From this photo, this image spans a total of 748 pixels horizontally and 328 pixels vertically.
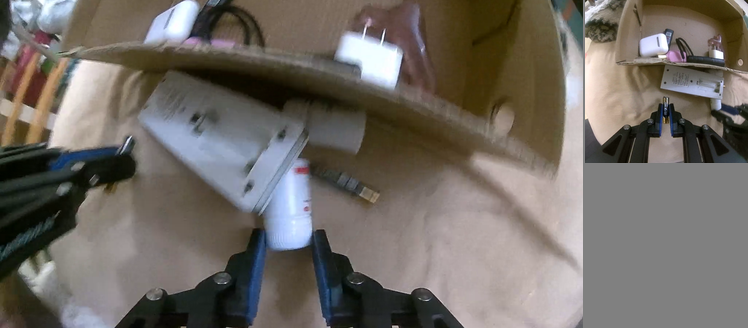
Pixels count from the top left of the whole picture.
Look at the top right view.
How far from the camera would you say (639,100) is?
0.424ft

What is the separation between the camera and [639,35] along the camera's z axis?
0.135 meters

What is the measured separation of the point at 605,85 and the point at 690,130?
16.6cm

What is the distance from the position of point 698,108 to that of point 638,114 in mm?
120

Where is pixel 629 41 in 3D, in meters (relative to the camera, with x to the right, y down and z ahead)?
(-0.043, -0.047, 0.074)

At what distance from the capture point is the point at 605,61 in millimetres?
130

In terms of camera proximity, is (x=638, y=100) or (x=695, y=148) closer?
(x=695, y=148)

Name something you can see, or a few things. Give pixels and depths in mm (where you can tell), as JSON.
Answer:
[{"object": "black flashlight", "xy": [705, 61], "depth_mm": 139}, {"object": "white earbud case", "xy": [653, 45], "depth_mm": 122}, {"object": "furry rug", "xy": [600, 28]}, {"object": "white plug", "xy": [716, 53], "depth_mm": 146}, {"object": "cardboard box", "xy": [746, 52]}]

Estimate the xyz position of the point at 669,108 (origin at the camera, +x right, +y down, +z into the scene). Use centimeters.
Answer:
(0.5, 3.7, 10.3)

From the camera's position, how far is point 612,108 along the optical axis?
0.387ft

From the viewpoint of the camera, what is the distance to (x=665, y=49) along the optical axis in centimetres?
12.5

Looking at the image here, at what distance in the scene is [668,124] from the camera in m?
0.130

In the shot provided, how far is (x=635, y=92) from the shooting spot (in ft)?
0.428

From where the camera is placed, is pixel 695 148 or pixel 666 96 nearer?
pixel 695 148

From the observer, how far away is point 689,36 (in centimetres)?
15.5

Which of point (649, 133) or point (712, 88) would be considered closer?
point (649, 133)

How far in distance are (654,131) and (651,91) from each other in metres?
0.080
